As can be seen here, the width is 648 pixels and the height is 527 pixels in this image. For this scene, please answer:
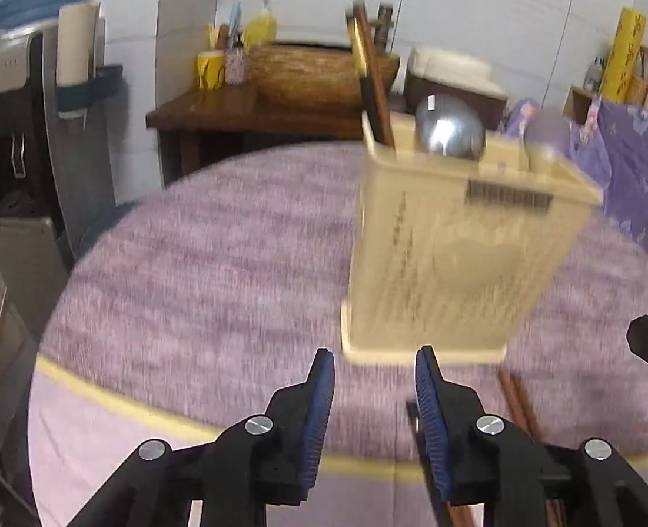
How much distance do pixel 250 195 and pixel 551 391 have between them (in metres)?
0.378

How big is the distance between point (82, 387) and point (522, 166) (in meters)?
0.350

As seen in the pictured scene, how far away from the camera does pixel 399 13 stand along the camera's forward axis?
3.035 ft

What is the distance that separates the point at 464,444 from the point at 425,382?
2.9 cm

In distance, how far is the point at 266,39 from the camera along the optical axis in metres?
0.946

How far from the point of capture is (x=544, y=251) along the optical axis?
7.33 inches

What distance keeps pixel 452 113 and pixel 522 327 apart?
19.9cm

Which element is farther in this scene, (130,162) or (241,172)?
(130,162)

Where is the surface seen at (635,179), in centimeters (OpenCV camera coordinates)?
(84.0, -23.8, 69.2)

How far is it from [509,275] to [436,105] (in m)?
0.119

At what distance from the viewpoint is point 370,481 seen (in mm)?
181

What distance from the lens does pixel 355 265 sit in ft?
0.724

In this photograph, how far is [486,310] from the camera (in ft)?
0.725

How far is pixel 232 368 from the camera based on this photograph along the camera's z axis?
0.783 ft

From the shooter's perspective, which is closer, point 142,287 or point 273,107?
point 142,287

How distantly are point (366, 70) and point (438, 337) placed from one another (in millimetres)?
182

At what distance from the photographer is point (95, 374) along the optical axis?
0.709ft

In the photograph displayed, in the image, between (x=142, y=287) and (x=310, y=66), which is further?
(x=310, y=66)

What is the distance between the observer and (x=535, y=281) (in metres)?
0.204

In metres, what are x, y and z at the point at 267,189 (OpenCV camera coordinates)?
(-0.072, -0.091, 0.442)

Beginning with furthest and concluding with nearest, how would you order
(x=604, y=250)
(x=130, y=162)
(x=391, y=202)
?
(x=130, y=162) > (x=604, y=250) > (x=391, y=202)

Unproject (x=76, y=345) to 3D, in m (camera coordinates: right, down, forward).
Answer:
(-0.199, 0.063, 0.231)

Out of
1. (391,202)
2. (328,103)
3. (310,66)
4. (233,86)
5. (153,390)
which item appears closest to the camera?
(391,202)
